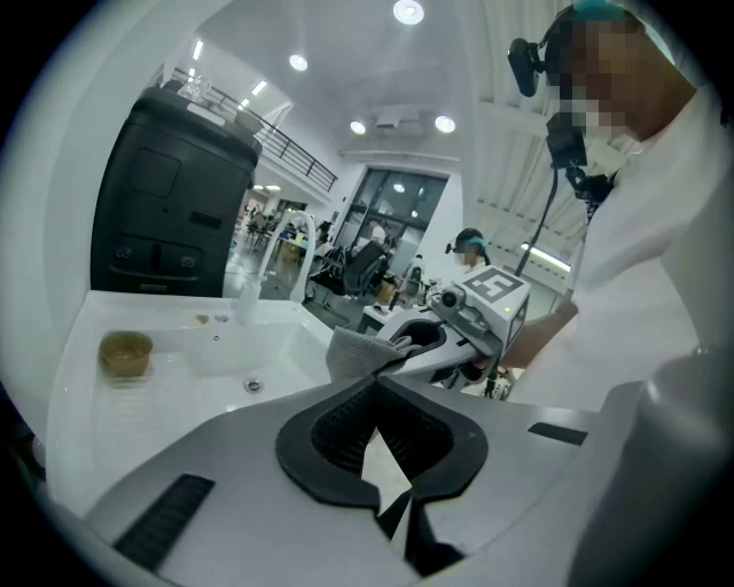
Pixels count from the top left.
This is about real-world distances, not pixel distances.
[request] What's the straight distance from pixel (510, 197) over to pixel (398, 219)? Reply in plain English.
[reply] approx 12.2 ft
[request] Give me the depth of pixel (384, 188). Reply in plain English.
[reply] Roughly 18.7 ft from the viewpoint.
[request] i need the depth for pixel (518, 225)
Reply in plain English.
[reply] Looks like 8.0 ft.
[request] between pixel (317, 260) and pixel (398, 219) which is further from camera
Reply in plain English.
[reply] That would be pixel (398, 219).
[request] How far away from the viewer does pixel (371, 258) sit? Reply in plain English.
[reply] About 6.0 ft.
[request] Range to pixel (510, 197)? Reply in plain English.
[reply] Approximately 6.6 ft.
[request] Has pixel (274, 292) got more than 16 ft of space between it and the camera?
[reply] no
